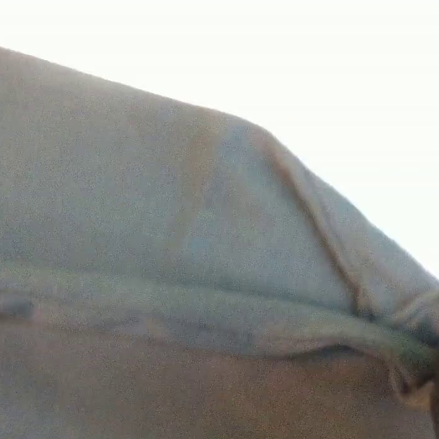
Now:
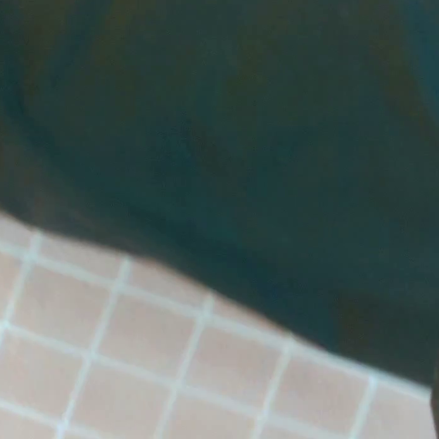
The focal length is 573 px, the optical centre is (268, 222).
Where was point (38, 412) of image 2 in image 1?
out of view
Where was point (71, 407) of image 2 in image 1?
out of view
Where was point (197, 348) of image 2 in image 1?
out of view
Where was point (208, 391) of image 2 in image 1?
out of view
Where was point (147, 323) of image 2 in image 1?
out of view
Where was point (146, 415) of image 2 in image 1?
out of view
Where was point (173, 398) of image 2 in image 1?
out of view
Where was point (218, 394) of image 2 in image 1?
out of view
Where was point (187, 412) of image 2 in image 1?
out of view
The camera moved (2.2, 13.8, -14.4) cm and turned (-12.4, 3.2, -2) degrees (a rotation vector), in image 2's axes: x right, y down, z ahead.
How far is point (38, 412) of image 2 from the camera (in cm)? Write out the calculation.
Same point in image 1: out of view, so can't triangulate
Depth ~ 28.6 cm
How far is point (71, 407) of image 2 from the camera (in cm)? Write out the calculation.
Same point in image 1: out of view, so can't triangulate
Depth ~ 28.6 cm
